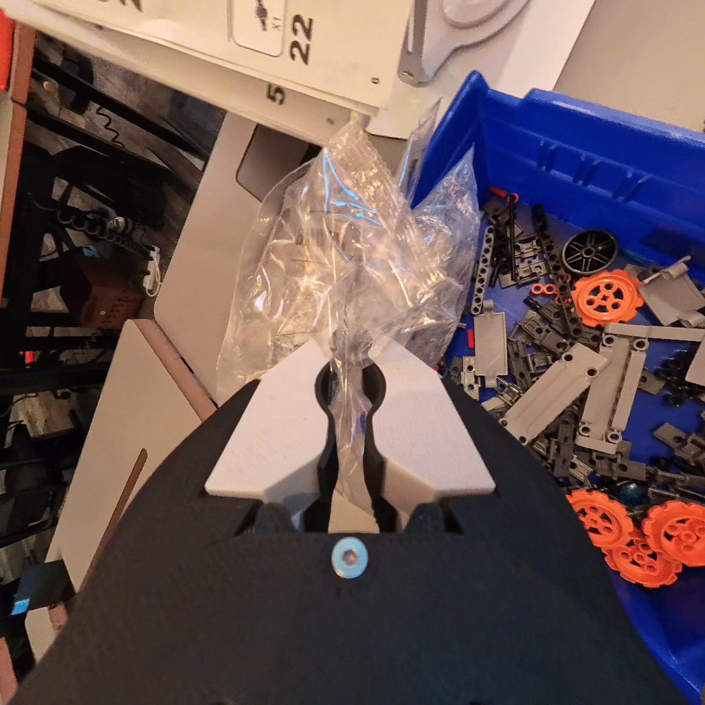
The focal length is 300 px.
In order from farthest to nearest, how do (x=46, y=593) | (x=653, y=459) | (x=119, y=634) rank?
(x=46, y=593), (x=653, y=459), (x=119, y=634)

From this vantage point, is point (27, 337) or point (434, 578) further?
point (27, 337)

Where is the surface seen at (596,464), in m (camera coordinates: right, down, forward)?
(0.173, 0.079, 0.209)

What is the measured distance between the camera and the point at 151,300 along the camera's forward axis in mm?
1839

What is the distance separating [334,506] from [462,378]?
213 mm

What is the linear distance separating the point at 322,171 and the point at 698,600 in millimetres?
317

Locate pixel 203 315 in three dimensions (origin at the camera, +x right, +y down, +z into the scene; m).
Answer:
(-0.222, -0.056, 0.442)

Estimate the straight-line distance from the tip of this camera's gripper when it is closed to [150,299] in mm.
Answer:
2136

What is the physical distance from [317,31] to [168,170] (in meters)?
2.02

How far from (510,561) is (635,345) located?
0.714 ft

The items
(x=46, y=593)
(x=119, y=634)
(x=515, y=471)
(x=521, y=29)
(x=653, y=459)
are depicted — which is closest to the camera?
(x=119, y=634)

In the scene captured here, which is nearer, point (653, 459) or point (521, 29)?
point (653, 459)

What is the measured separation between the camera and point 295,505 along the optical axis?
2.73 inches

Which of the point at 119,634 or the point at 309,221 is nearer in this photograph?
the point at 119,634

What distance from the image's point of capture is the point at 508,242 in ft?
0.77

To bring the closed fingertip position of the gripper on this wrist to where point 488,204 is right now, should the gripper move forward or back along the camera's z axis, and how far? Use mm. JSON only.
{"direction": "forward", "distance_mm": 92}

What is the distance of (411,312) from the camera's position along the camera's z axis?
0.11 meters

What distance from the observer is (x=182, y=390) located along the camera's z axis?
0.42m

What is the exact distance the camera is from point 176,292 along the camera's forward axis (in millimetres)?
473

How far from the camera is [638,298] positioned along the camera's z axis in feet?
0.64

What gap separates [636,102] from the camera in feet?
0.66

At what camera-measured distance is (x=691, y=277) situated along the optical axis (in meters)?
0.19

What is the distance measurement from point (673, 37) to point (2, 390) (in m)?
0.94

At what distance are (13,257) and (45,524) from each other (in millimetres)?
1643

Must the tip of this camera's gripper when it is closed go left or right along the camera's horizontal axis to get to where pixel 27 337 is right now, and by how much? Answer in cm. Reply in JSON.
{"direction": "left", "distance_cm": 180.8}

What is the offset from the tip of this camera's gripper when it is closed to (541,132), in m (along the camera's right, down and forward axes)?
(0.102, -0.104, 0.009)

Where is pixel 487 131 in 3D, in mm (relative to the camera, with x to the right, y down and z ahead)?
(85, -139, 186)
